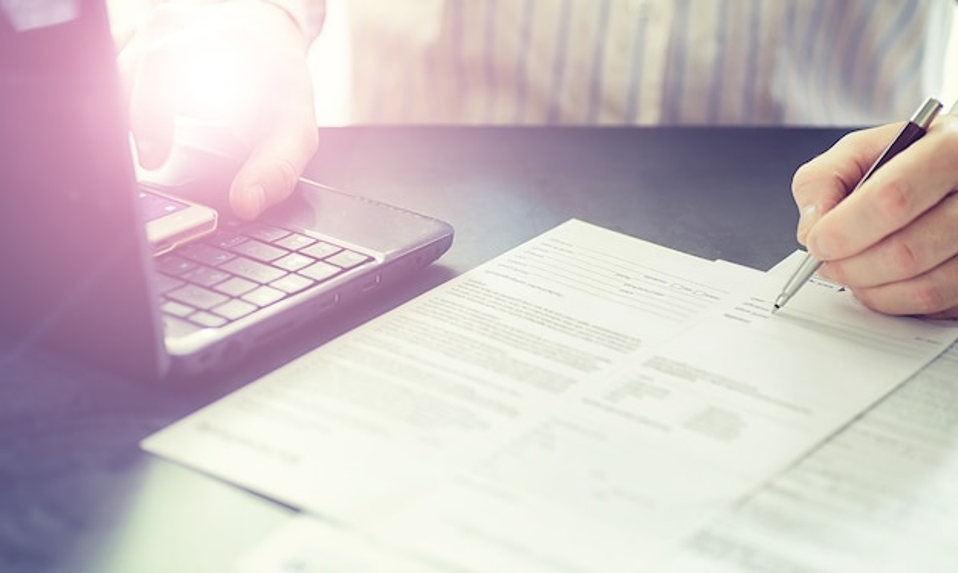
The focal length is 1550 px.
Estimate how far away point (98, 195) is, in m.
0.631
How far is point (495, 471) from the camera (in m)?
0.629
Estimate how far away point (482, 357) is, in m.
0.709
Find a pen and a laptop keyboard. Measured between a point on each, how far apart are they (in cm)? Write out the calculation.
Pen: pixel (883, 158), depth ~ 78.3 cm
Laptop keyboard: pixel (244, 271), depth ~ 73.2 cm
Difference across the image ~ 32.1 cm
Depth difference = 78.3 - 73.2 = 5.1 cm
Total distance = sqrt(difference across the image**2 + depth difference**2) = sqrt(32.1**2 + 5.1**2) = 32.5 cm
